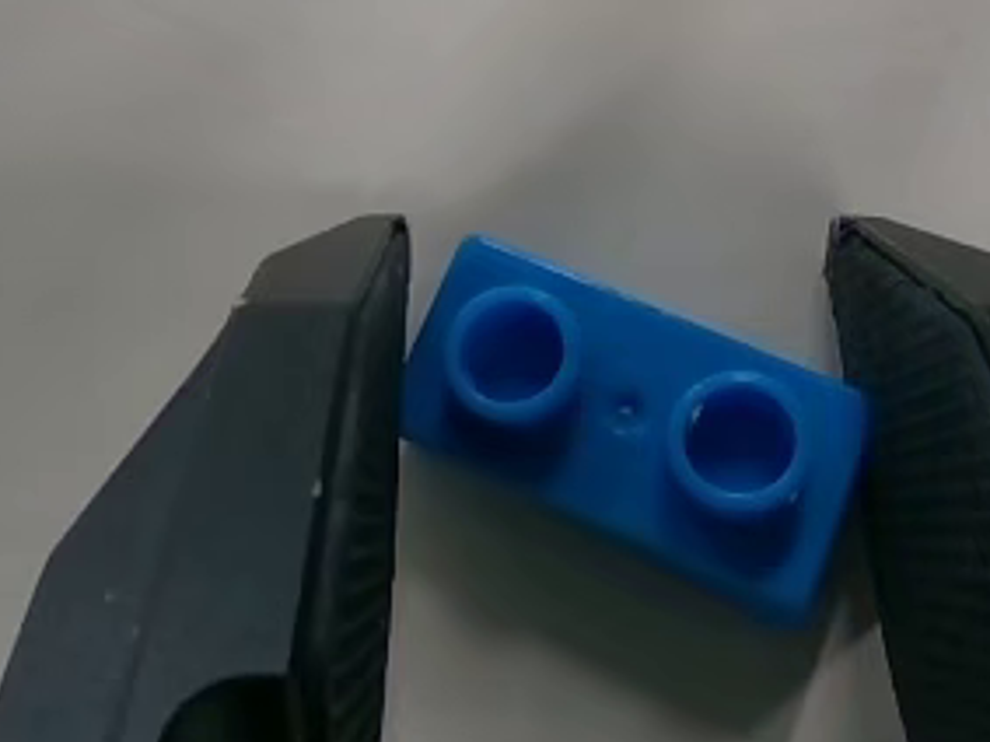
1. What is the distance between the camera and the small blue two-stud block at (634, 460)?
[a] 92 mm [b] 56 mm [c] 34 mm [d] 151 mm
[a]
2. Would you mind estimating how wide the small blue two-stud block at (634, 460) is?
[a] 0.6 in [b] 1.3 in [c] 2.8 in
[a]
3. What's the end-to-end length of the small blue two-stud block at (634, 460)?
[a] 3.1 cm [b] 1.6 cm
[a]
